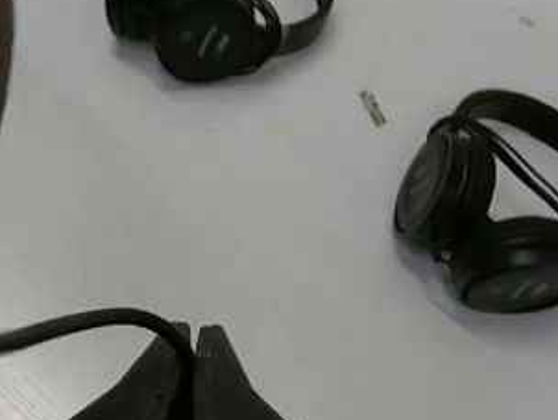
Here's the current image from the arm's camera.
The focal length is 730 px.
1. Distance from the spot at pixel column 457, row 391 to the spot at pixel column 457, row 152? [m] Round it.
Approximately 0.13 meters.
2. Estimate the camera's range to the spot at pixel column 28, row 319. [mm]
Approximately 381 millimeters.
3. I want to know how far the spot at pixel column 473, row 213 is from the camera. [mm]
Approximately 406 millimeters.
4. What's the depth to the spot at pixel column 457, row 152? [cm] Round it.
Approximately 41 centimeters.
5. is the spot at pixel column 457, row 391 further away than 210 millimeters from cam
Yes.
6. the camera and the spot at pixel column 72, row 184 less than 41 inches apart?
Yes.
